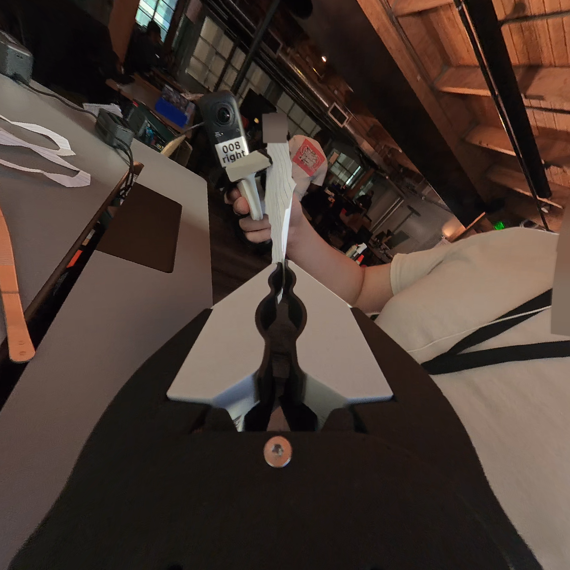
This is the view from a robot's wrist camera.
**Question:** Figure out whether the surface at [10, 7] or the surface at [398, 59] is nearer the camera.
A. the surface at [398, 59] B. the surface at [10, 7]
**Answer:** B

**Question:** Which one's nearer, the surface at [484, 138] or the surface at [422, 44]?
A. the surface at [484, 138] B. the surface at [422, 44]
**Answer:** B

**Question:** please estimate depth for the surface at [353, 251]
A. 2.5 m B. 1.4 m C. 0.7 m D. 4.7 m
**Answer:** A

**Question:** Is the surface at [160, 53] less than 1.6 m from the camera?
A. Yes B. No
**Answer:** B

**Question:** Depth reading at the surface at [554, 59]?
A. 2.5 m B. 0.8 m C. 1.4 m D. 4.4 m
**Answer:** A

